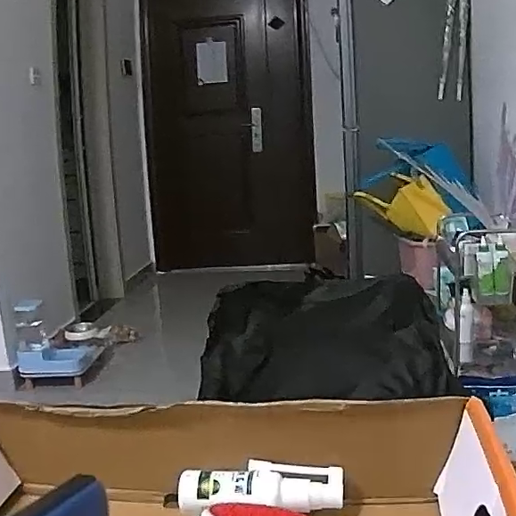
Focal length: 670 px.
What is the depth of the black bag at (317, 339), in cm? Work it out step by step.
Actual span ≈ 49.7 cm
Endpoints: (206, 343), (441, 336)
Apparent span = √((441 − 206)² + (343 − 336)²) = 235 px
Distance = focal length × actual span / apparent span = 670 × 49.7 / 235 = 141.7 cm
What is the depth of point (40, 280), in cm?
293.4
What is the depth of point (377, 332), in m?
1.42
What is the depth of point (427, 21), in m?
2.63
